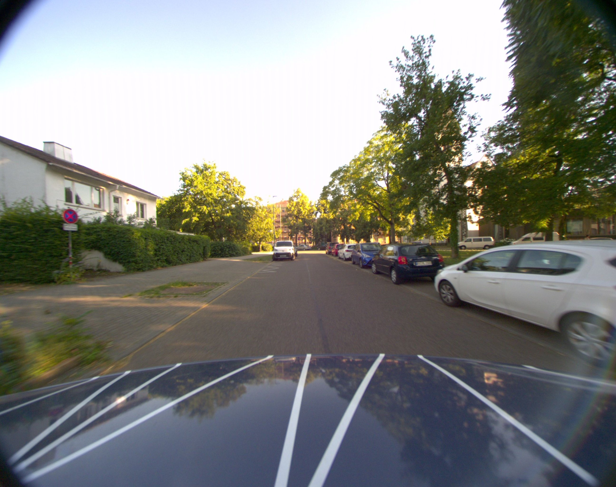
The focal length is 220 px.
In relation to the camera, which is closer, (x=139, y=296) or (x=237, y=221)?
(x=139, y=296)

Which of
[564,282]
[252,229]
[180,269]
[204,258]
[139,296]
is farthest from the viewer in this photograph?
[252,229]

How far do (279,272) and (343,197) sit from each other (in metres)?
19.8

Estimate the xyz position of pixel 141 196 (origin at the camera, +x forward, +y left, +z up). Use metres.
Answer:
(19.59, 15.18, 4.50)

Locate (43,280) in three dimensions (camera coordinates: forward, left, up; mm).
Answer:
(8241, 10125, -1332)

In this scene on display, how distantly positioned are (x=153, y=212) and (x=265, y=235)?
776 inches

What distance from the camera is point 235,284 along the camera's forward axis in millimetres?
9086

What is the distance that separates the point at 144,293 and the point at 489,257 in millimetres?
9604

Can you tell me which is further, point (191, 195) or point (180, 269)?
point (191, 195)

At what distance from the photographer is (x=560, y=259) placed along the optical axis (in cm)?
300

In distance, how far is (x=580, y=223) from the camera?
3134 cm

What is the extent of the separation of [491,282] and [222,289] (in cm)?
775

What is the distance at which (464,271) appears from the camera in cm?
435

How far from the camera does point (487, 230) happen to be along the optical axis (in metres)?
41.1

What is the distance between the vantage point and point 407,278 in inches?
286

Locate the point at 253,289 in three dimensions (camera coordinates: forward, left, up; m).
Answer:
(8.10, 2.08, -1.64)

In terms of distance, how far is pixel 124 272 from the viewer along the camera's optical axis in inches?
444

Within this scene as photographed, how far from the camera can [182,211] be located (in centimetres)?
3021

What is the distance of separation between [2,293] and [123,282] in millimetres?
3108

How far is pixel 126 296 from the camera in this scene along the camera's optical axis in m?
6.91

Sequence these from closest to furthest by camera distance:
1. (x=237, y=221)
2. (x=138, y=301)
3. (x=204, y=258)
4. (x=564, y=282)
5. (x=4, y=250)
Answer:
(x=564, y=282), (x=138, y=301), (x=4, y=250), (x=204, y=258), (x=237, y=221)

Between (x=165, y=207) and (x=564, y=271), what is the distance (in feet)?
120
